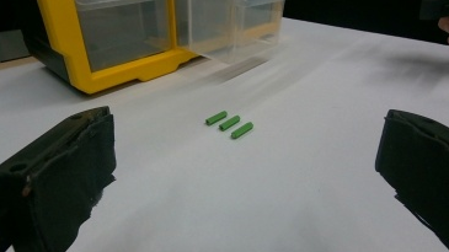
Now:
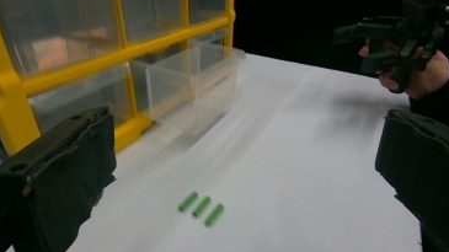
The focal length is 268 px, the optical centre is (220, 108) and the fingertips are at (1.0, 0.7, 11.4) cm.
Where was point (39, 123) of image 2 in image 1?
[82, 23]
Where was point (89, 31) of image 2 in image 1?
out of view
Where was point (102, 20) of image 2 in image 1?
out of view
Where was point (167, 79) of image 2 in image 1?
[209, 9]
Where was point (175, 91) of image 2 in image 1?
[216, 23]
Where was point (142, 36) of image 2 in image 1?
out of view
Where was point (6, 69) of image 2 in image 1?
out of view
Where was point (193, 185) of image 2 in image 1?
[224, 108]
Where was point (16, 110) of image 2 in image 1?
out of view
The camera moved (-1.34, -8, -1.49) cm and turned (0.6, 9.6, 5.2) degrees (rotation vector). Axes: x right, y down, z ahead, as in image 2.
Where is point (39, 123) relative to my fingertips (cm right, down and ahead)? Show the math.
In image 1: (82, 23)
Lens distortion: small
Without the rotation = (82, 23) rotated by (-0.6, -9.6, -5.2) degrees = (12, 33)
Disparity in y = 33 − 123 = -90 px
Pixels from centre = 33 − 108 = -75 px
Depth = (focal length × move down − pixels from centre × move ahead) / disparity = (268 × (-8) − (-75) × (-1.49)) / (-90) = (-2144 − 111.75) / (-90) = -2255.75 / (-90) = 25.1 cm
Right of the camera = (x − centre x) × depth / focal length = (39 − 220) × 25.1 / 268 = -17.0 cm
Down from the camera = (y − centre y) × depth / focal length = (123 − 108) × 25.1 / 268 = 1.4 cm
From the fingertips = (right, down, depth) − fingertips = (-17.0, 1.4, 25.1) − (1.0, 0.7, 11.4) = (-18.0, 0.7, 13.7) cm
Between the fingers? no
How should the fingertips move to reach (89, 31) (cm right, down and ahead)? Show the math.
In image 1: out of view, so can't triangulate
Depth by eye ≈ 27.5 cm
Right of the camera ≈ -13.6 cm
Down from the camera ≈ -8.0 cm
From the fingertips = (right, down, depth) − fingertips = (-13.6, -8.0, 27.5) − (1.0, 0.7, 11.4) = (-14.6, -8.7, 16.1) cm
Between the fingers? no
